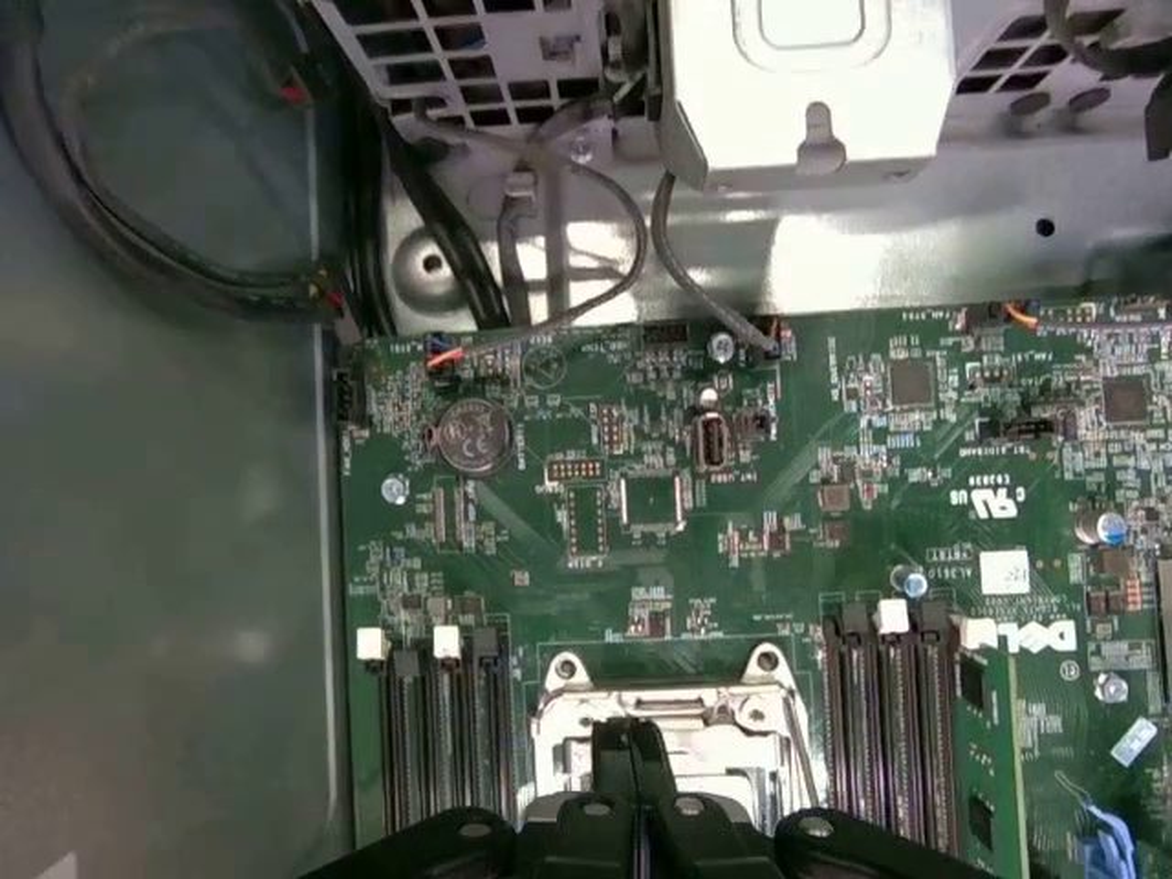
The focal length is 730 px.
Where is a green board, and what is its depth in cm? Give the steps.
Position in the image: (929, 444)
Opposite edges: (347, 592), (1158, 592)
Size in pixels = 1158 - 347 = 811 px
True size ≈ 22.6 cm
Depth = focal length × true size / size in pixels = 730 × 22.6 / 811 = 20.3 cm
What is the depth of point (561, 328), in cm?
20.7
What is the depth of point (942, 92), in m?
0.122
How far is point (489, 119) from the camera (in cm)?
21.1
